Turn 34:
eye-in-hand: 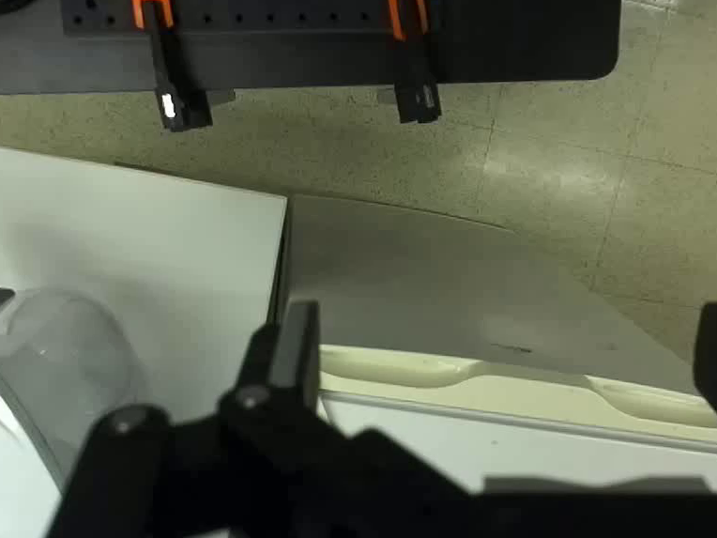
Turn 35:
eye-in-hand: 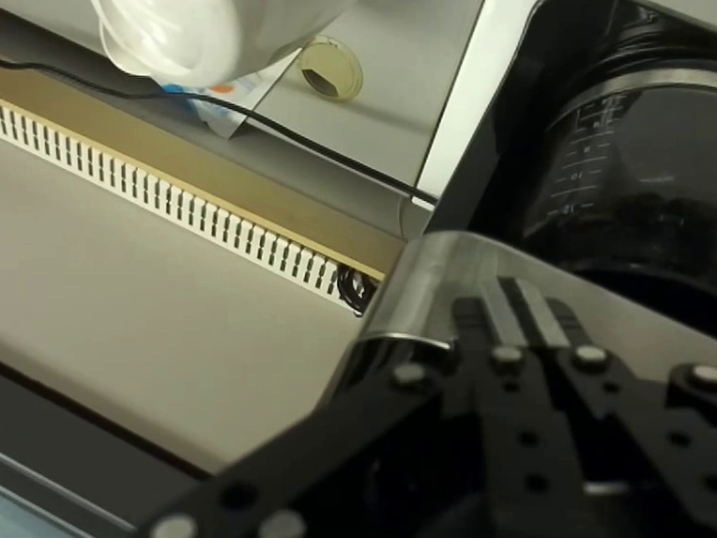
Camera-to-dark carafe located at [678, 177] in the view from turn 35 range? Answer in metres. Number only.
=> 0.278
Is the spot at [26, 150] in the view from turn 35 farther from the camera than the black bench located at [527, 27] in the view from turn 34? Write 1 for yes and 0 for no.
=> 1
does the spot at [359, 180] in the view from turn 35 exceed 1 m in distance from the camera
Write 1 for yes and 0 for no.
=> 0
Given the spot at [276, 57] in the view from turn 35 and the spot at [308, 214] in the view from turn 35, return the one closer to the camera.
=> spot at [276, 57] in the view from turn 35
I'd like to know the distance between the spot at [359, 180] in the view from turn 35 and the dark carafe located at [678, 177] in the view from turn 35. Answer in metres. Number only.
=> 0.505
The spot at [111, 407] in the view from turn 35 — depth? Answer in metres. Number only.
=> 0.584
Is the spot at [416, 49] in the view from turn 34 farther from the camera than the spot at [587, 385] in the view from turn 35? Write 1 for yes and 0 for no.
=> 1
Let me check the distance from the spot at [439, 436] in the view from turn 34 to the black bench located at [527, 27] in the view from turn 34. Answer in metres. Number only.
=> 0.391
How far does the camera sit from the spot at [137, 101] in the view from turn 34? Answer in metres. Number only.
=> 1.391
